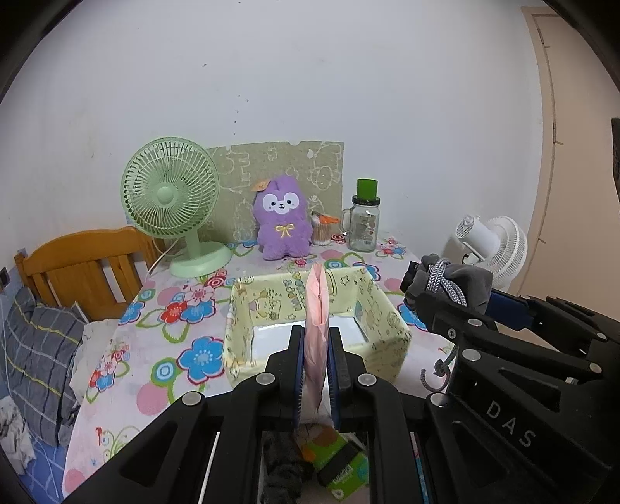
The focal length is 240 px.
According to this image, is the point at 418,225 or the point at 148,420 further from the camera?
the point at 418,225

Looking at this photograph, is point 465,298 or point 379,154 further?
point 379,154

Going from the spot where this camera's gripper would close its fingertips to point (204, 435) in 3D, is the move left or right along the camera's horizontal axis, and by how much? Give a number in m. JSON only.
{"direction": "left", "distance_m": 0.032}

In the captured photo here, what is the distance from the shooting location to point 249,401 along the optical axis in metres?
0.060

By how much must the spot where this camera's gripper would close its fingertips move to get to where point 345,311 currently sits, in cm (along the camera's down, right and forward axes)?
(3.2, 5.5, 25.7)

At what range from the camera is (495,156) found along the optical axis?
69.0cm

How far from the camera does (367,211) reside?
57.7 centimetres

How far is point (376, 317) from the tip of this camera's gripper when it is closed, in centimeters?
19.7

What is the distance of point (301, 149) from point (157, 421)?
0.673 meters

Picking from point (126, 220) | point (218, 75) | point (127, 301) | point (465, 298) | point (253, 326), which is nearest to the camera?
point (465, 298)

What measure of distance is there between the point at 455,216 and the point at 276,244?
27.43 inches

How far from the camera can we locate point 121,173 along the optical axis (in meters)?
0.502

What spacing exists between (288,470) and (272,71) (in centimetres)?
78.7

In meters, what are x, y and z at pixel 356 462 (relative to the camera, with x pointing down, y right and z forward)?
(0.180, 0.042, 0.169)

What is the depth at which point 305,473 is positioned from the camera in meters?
0.163

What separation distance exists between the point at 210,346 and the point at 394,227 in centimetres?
67.2

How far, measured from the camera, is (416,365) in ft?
1.010

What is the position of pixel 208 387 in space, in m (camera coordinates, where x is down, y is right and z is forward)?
(0.160, -0.143, 0.277)

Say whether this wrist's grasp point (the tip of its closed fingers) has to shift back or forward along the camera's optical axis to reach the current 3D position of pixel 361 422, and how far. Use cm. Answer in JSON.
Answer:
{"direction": "back", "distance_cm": 7.0}

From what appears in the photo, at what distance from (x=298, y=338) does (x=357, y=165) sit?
2.173 ft

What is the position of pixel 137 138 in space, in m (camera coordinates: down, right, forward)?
(-0.382, -0.506, 0.469)

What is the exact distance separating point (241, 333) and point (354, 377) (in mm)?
229

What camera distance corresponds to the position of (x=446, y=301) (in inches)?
4.39

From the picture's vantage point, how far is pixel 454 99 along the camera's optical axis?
0.563 meters

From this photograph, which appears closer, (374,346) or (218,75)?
(374,346)

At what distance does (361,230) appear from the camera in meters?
0.602

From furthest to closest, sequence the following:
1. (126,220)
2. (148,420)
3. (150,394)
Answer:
(126,220) > (150,394) > (148,420)
